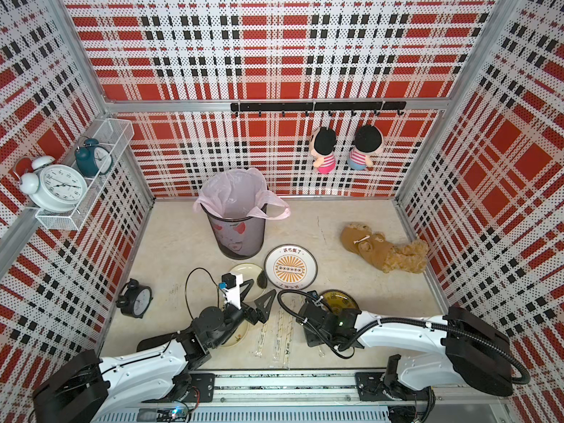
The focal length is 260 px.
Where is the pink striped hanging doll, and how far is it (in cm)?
(322, 146), 97.1 cm
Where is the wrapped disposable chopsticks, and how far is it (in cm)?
(289, 334), 84.8 cm
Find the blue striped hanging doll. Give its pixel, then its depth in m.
(369, 139), 0.934 m
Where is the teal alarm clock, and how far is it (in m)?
(92, 160), 0.724 m
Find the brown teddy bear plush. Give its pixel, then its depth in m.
(411, 256), 0.902 m
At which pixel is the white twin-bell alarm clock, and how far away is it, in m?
(50, 187), 0.623 m
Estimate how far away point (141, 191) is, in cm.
119.6
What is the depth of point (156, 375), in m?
0.540
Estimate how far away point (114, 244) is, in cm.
99.9
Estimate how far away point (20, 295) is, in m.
0.614
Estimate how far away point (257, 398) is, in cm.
74.3
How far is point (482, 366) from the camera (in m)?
0.417
